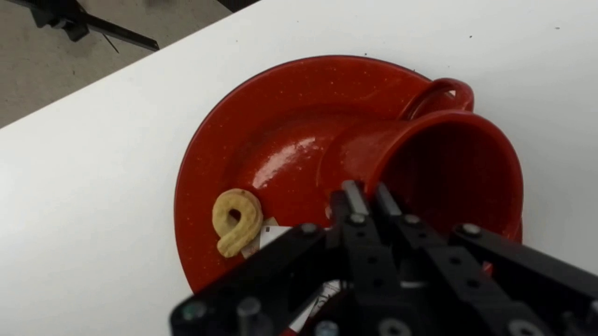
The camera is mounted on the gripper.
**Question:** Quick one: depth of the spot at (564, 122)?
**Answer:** 23.4 cm

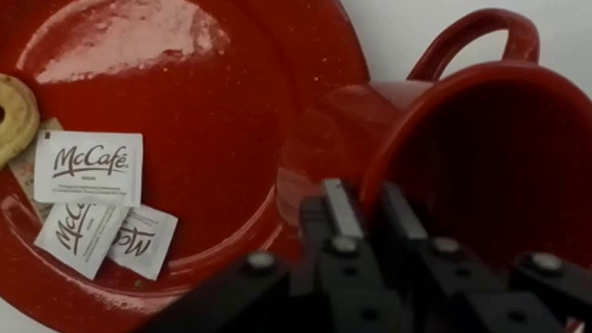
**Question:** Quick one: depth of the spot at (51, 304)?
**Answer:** 33.9 cm

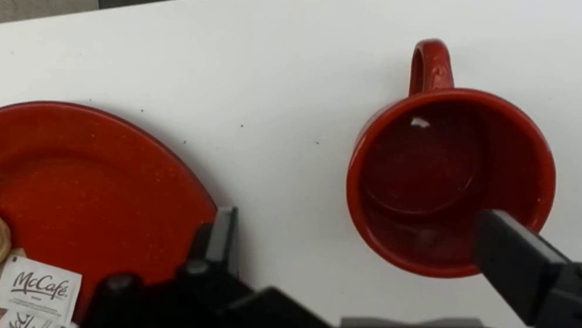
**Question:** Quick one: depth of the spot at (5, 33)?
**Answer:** 30.4 cm

